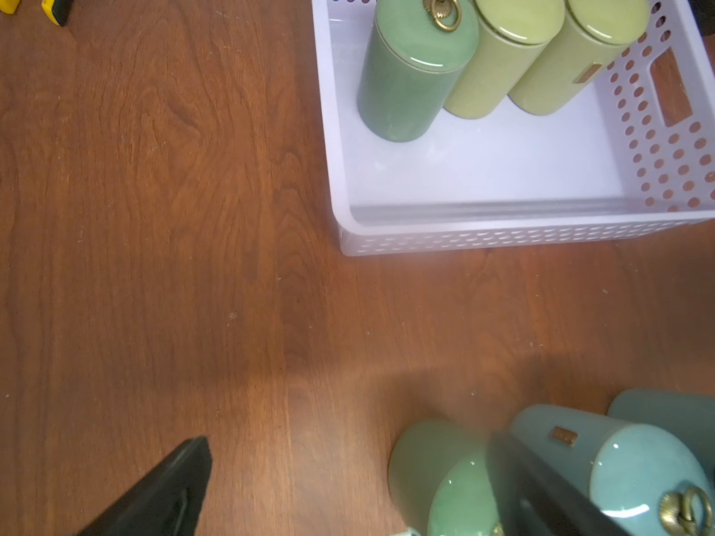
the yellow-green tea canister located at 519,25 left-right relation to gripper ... Right.
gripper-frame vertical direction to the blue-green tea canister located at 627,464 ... Down.
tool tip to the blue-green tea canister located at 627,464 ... 19.0 cm.
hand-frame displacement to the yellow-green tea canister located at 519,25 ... 12.7 cm right, 14.3 cm up, 21.9 cm forward.
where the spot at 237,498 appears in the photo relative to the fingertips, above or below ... Below.
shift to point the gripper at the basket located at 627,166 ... 29.9 cm right, 3.9 cm up.
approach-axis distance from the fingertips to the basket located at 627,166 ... 27.7 cm.
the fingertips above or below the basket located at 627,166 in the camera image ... Below.
